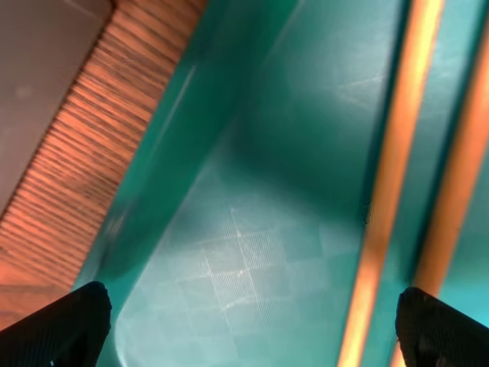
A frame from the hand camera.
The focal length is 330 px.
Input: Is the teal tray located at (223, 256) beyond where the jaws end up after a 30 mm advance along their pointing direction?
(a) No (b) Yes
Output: (a)
